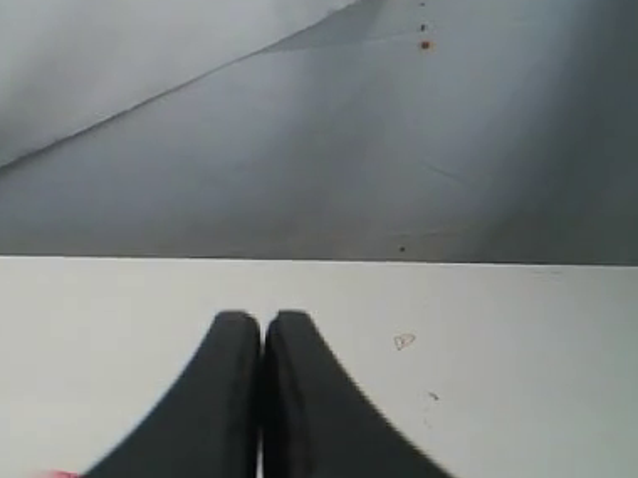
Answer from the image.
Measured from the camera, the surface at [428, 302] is 0.64 m away.
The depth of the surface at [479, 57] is 0.84 m.
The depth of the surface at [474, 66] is 0.84 m.
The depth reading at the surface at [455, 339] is 0.59 m.
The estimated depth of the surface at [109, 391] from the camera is 0.53 m.
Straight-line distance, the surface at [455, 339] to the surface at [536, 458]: 0.12 m.
